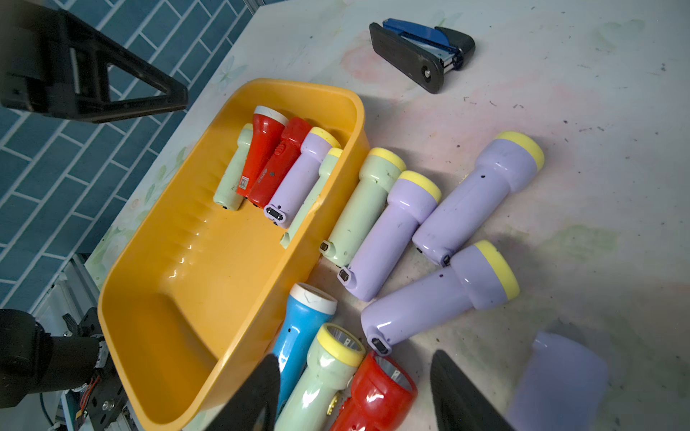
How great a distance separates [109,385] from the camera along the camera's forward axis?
0.328 metres

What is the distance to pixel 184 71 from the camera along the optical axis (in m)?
0.607

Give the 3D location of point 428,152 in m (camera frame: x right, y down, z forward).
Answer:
(0.095, -0.077, 0.283)

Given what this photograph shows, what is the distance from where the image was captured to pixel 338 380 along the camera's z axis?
0.195 metres

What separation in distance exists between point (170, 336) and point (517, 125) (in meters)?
0.466

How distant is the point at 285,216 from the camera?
28.1 cm

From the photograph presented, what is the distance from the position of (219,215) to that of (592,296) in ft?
1.450

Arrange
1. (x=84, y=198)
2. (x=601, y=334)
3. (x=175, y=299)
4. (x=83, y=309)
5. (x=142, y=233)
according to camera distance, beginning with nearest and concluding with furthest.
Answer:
(x=601, y=334)
(x=142, y=233)
(x=175, y=299)
(x=83, y=309)
(x=84, y=198)

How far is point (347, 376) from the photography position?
0.645ft

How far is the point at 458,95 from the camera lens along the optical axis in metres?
0.298

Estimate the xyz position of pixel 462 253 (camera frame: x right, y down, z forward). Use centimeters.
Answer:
(9.1, 2.2, 19.3)

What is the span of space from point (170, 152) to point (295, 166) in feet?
1.381

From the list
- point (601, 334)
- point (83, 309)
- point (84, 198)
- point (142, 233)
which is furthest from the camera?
point (84, 198)

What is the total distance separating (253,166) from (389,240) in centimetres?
21.6

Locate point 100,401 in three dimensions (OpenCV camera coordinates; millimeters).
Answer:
(-334, 222, 325)

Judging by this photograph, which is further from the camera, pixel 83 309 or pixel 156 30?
pixel 156 30

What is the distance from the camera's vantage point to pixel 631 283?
0.581ft

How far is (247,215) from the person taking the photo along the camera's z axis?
1.180 feet

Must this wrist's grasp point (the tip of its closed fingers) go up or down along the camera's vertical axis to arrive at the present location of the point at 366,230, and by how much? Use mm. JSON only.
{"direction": "up", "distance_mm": 43}

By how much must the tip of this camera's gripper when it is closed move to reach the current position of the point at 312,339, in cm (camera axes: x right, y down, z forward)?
(-3.3, 4.8, 12.6)

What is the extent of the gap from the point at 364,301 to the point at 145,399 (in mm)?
218

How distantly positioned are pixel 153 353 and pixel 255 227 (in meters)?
0.175

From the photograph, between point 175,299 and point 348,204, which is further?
point 175,299

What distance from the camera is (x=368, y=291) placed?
22.2 cm

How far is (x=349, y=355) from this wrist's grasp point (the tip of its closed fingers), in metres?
0.111

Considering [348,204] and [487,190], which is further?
[348,204]

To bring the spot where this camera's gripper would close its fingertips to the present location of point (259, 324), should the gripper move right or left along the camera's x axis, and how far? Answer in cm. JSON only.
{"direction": "left", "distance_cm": 8.0}
